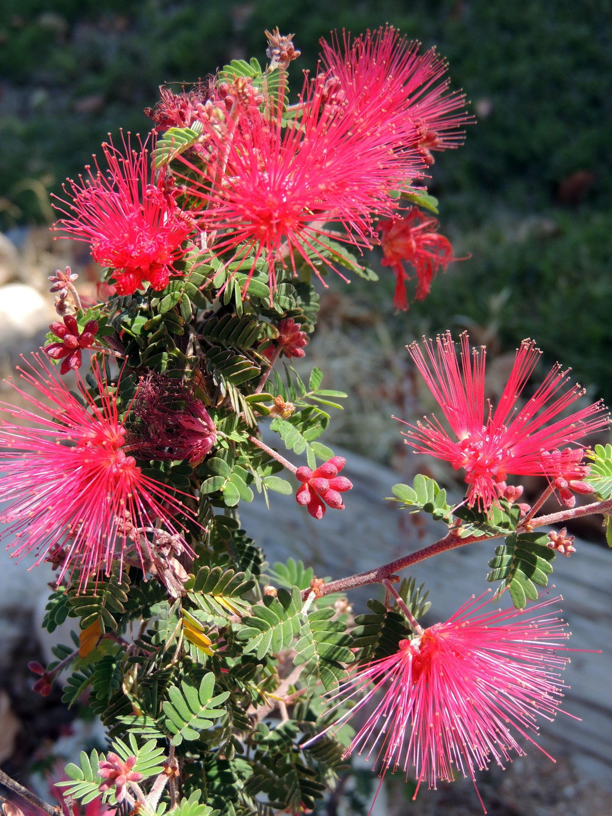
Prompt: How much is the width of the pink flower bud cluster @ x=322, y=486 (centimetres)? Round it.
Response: 1 centimetre

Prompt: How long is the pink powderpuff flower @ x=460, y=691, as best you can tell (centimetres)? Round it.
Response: 5 centimetres

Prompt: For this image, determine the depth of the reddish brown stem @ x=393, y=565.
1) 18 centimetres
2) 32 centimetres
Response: 1

